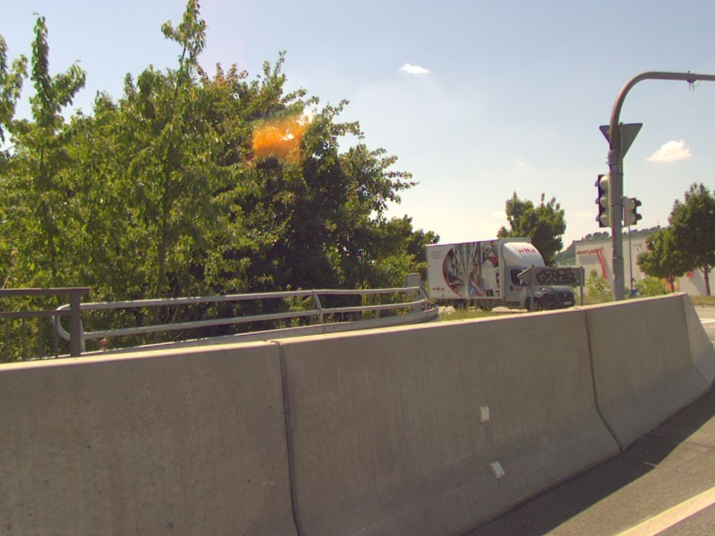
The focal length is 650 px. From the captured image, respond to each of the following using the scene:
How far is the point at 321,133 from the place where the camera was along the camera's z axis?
14.8m

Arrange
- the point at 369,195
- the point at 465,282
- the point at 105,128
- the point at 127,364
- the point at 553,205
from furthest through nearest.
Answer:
1. the point at 553,205
2. the point at 465,282
3. the point at 369,195
4. the point at 105,128
5. the point at 127,364

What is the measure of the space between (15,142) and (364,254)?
10.2 m

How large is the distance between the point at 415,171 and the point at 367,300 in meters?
3.76

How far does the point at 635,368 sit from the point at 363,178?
8760 millimetres

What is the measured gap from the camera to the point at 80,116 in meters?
6.57

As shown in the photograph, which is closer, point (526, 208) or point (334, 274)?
point (334, 274)

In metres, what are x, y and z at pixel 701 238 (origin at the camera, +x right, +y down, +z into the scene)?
(24.37, -2.07, 50.44)

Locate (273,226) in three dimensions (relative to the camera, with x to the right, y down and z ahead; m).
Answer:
(-1.65, -0.77, 12.53)

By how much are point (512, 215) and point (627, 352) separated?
48.0 meters

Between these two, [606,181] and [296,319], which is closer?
[296,319]

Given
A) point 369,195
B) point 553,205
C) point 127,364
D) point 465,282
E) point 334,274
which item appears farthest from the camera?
point 553,205

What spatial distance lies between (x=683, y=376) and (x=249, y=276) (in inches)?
267

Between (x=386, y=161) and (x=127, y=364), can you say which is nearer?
(x=127, y=364)

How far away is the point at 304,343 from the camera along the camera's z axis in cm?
819

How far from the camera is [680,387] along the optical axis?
7485mm

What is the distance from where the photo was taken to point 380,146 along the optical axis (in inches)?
631

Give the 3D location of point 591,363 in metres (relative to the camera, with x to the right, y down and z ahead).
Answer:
(1.89, 0.75, 5.66)

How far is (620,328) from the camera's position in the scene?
641cm

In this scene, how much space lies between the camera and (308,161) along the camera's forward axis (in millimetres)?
14933

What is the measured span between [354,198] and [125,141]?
613 centimetres

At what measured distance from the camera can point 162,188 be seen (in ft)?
26.4

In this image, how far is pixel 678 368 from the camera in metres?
7.77
